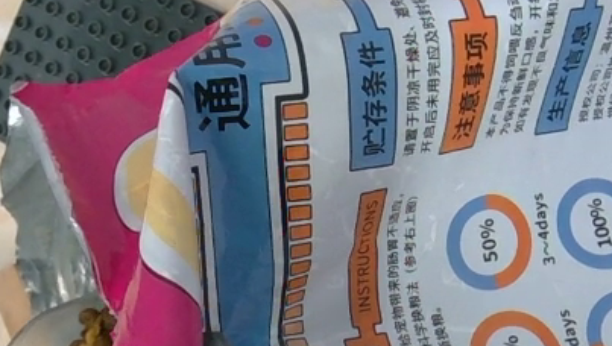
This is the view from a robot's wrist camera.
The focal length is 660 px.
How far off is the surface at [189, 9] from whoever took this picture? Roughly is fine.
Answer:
378 mm
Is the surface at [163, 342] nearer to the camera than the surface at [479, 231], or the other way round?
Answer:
the surface at [163, 342]
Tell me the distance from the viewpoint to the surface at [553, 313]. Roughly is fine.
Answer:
205 mm
